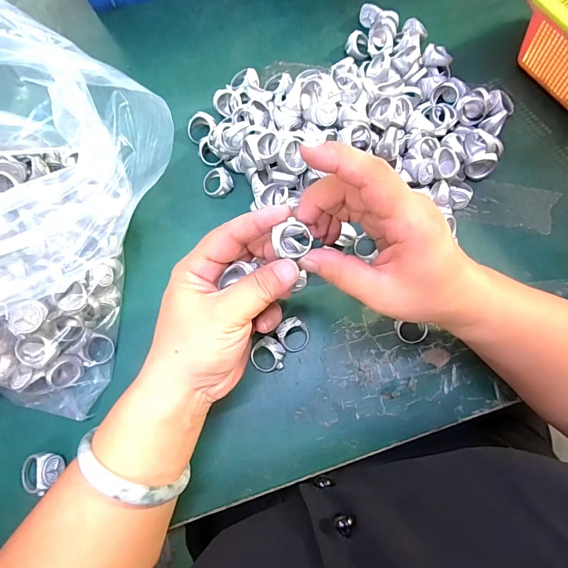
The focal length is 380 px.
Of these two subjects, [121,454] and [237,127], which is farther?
[237,127]

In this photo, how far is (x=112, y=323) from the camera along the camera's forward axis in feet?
0.981

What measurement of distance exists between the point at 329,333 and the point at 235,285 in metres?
0.110

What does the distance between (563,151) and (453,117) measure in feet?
0.359

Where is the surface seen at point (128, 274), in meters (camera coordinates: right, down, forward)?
(-0.131, -0.008, 0.317)

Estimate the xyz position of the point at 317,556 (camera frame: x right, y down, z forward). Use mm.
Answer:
(15, 121, 167)

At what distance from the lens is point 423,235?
19.2 centimetres

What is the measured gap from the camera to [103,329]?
29.2 centimetres

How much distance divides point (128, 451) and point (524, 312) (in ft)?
0.797

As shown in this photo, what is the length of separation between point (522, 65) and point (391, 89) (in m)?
0.139

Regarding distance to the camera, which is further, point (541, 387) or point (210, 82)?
point (210, 82)

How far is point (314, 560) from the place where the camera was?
166 mm

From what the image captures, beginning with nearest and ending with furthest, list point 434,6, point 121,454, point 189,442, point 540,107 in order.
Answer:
point 121,454
point 189,442
point 540,107
point 434,6

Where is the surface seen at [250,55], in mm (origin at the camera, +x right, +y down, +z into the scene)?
(-35, -237, 389)

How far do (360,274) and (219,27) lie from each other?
1.125 ft

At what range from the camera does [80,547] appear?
19.8 cm

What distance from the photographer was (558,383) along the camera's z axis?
234 mm

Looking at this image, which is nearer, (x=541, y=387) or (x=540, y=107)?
(x=541, y=387)

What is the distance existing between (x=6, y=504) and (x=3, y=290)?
15.2cm

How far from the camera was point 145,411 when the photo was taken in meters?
0.211

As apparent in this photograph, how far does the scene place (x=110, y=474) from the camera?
20.5cm

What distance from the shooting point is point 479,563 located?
152mm

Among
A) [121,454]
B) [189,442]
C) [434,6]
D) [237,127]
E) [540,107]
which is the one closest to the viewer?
[121,454]
